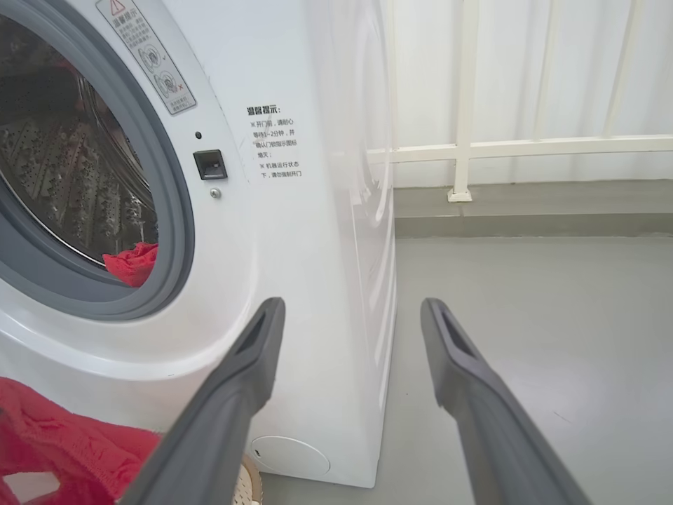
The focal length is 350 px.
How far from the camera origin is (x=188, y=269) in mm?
338

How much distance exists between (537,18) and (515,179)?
0.480 metres

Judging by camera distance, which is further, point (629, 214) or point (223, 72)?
point (629, 214)

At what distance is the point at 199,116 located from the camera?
0.257m

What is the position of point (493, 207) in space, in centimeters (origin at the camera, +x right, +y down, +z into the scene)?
(50.3, -14.3, 111.0)

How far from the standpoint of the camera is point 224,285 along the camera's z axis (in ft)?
1.098

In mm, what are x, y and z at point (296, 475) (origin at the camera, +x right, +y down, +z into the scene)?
(-59, 321, 468)

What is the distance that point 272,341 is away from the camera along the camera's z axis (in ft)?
0.292

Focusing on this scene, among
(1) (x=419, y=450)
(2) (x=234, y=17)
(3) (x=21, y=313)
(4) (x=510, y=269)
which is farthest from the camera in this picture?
(4) (x=510, y=269)

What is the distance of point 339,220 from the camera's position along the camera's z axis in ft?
0.864

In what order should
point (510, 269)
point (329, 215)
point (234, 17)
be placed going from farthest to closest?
point (510, 269)
point (329, 215)
point (234, 17)

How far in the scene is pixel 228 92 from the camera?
225mm

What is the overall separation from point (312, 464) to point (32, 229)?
49.1 cm

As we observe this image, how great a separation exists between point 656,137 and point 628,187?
17.2cm

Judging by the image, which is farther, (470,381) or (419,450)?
(419,450)

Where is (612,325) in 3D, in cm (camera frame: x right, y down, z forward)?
(58.5, 15.4, 69.6)

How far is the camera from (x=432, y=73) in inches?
42.41

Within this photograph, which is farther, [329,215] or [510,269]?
[510,269]

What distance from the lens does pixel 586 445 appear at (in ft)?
1.597

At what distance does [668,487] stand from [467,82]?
3.307ft

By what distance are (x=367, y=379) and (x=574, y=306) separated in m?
0.640

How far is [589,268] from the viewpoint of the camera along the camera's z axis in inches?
34.75

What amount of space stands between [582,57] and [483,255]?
0.630 metres
